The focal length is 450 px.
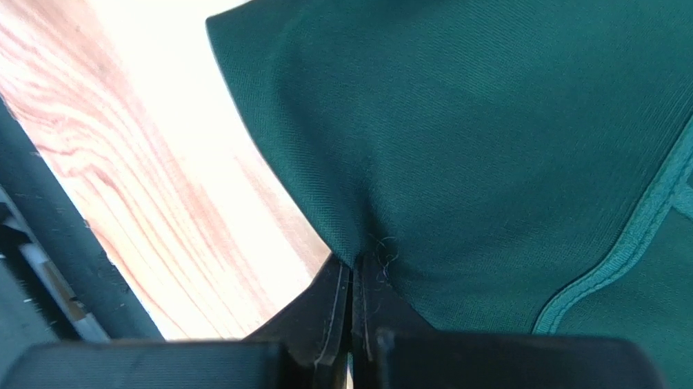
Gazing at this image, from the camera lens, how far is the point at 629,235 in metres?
0.144

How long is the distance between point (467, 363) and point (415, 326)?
0.053 meters

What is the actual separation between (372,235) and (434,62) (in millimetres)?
58

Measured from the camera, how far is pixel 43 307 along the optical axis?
18.0cm

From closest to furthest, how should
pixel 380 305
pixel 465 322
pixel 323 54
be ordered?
pixel 380 305
pixel 323 54
pixel 465 322

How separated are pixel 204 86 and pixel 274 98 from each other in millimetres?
34

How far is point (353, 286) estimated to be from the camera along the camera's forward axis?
107 mm

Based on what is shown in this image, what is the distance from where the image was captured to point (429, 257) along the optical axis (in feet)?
0.490

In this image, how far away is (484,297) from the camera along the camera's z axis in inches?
6.11

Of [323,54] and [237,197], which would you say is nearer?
[323,54]

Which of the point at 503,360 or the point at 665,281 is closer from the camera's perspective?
the point at 503,360

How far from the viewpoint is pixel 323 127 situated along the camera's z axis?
140 mm

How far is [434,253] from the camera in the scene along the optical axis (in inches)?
5.86

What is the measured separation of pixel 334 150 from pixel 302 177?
14 millimetres

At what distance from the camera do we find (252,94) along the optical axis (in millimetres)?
134

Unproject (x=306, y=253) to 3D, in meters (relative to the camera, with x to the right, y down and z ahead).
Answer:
(-0.014, 0.022, 0.162)

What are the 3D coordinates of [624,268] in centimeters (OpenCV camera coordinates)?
(9.3, 2.5, 14.6)

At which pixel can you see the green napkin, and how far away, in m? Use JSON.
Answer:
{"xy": [536, 118], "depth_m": 0.141}
